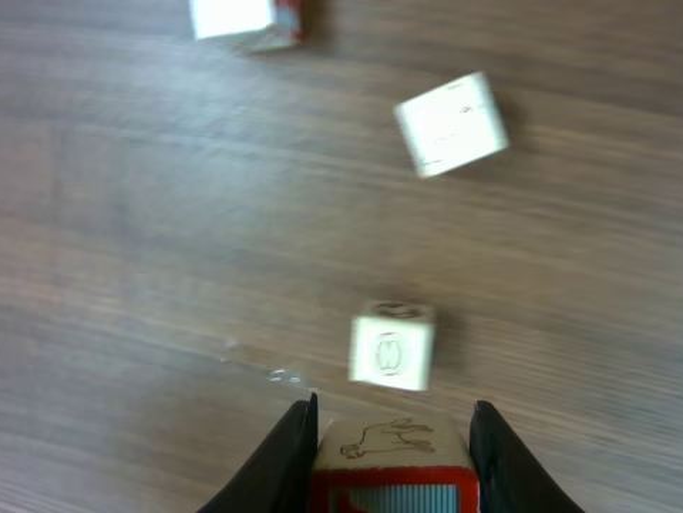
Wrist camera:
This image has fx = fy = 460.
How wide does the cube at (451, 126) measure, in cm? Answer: roughly 4 centimetres
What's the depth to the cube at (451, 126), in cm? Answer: roughly 17 centimetres
